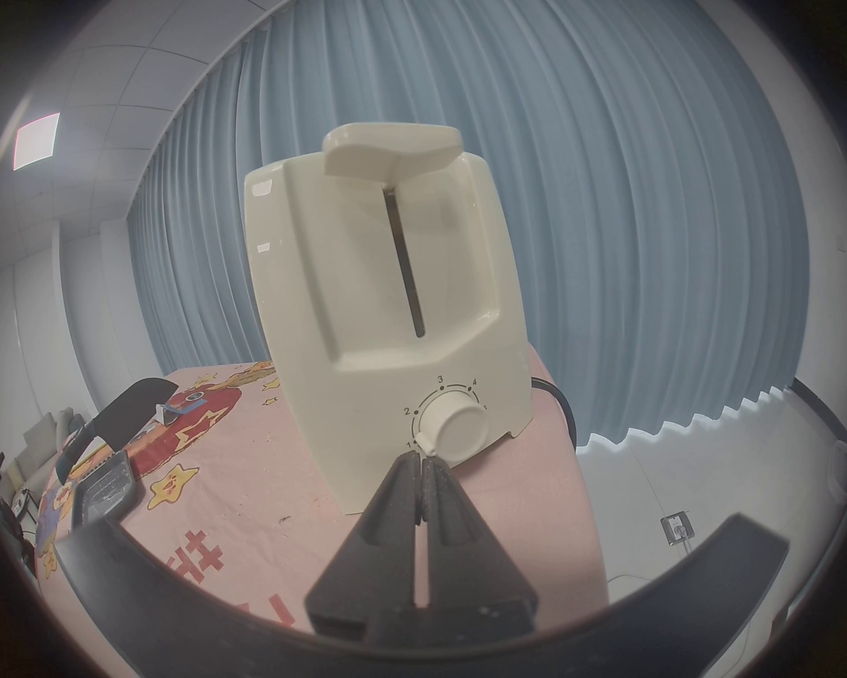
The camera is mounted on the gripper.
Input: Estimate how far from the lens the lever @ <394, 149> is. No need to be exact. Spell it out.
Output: fifty-five millimetres
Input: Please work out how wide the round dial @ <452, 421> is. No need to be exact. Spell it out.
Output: thirty millimetres
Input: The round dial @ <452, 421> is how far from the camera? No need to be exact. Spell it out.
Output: eighty-five millimetres
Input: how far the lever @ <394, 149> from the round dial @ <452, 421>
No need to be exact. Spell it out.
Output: ninety-five millimetres
